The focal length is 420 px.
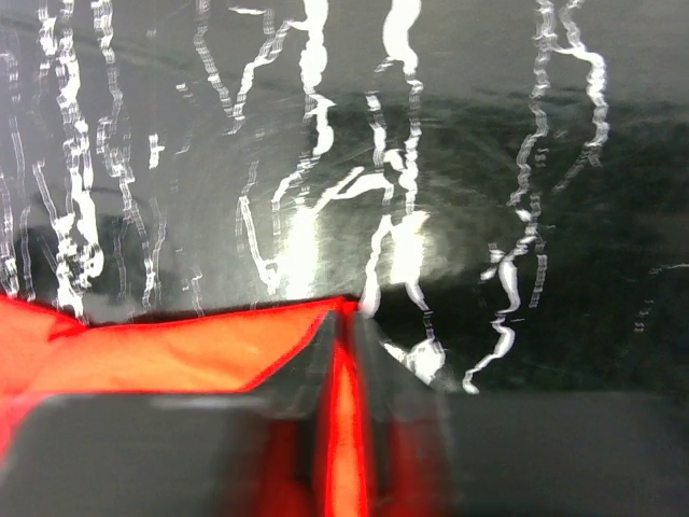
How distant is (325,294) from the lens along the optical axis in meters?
0.16

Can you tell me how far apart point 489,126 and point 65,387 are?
10.67 inches

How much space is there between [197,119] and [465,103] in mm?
118

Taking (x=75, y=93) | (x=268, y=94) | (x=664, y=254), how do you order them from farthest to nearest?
(x=75, y=93) → (x=268, y=94) → (x=664, y=254)

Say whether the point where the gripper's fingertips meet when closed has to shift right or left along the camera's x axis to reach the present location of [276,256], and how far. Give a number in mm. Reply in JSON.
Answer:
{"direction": "left", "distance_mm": 28}

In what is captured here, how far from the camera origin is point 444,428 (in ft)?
0.11

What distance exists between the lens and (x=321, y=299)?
0.16 m

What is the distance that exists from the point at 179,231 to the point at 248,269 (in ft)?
0.16

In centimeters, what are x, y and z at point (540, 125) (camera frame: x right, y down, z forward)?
(5.1, -3.6, 11.0)

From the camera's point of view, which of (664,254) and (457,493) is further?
(664,254)

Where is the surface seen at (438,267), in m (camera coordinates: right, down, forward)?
(0.028, 0.001, 0.134)

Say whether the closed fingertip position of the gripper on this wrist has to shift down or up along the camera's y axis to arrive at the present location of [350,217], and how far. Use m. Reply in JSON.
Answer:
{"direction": "up", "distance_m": 0.036}

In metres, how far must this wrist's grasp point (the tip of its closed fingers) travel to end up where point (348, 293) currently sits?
0.01

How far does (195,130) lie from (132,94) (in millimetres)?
50

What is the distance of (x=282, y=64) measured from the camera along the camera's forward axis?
152mm

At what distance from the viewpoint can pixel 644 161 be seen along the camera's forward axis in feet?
0.33

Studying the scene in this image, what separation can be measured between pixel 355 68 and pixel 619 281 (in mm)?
100

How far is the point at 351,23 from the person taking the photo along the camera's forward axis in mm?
134

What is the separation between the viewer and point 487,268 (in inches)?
4.94

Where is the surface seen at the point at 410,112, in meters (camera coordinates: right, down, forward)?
(0.019, -0.046, 0.129)

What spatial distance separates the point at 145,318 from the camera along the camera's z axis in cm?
23.6

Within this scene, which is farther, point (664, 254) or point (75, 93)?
point (75, 93)

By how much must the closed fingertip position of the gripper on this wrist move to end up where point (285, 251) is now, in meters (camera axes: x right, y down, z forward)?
(-0.023, -0.024, 0.019)

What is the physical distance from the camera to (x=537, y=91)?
0.11 m

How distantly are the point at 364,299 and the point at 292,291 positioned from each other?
34 mm

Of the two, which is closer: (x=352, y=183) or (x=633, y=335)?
(x=633, y=335)

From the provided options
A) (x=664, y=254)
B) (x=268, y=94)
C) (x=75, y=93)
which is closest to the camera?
(x=664, y=254)
